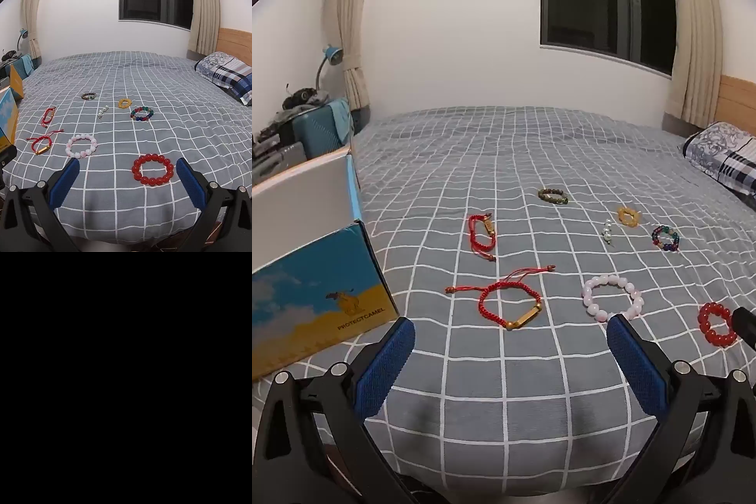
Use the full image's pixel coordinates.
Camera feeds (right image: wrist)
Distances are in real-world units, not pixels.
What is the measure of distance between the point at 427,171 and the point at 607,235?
441 millimetres

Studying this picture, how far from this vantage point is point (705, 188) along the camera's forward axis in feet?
1.903

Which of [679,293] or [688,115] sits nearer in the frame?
[679,293]

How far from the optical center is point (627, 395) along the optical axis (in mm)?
149

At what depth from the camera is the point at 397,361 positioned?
88 millimetres

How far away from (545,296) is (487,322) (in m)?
0.068

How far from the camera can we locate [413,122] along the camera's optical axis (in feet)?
3.118

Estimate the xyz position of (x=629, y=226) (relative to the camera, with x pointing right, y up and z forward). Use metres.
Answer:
(0.209, 0.042, 0.357)

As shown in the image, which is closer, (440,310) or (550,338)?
(550,338)

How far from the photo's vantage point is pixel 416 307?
8.88 inches

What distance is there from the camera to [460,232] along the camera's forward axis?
329mm

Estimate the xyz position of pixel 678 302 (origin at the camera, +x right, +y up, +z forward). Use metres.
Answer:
(0.210, -0.060, 0.227)

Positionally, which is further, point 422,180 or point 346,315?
point 422,180

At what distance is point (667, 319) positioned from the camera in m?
0.207

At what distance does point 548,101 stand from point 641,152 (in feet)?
1.850

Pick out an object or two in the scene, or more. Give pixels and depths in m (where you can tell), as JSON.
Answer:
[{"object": "pink bead bracelet", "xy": [613, 300]}, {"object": "gold bar", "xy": [526, 316], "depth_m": 0.220}, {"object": "open blue-and-yellow shoebox", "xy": [295, 295]}, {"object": "lamp", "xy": [333, 52]}, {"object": "grey checked bed", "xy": [512, 155], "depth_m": 0.659}]

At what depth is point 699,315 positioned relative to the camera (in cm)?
20.6

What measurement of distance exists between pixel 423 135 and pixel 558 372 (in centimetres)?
98.3
